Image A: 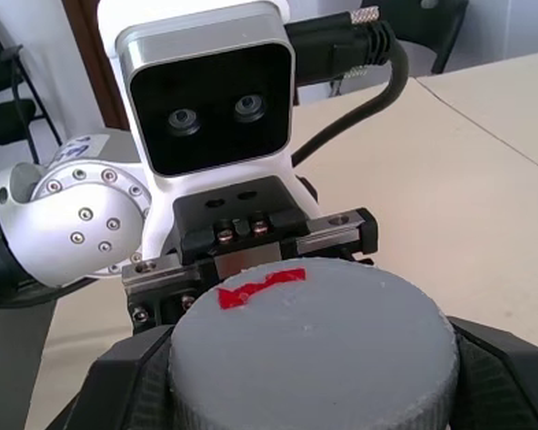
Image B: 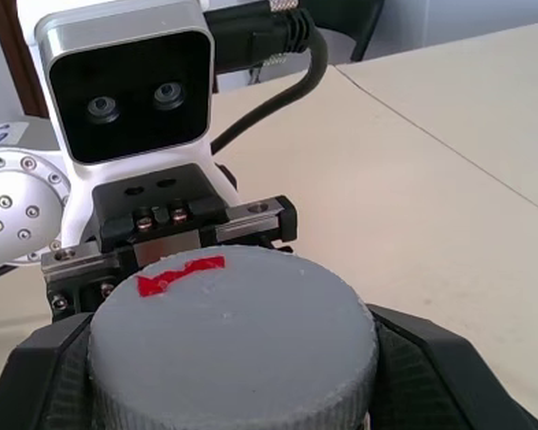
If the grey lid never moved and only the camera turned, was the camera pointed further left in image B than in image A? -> no
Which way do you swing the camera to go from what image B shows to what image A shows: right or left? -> left
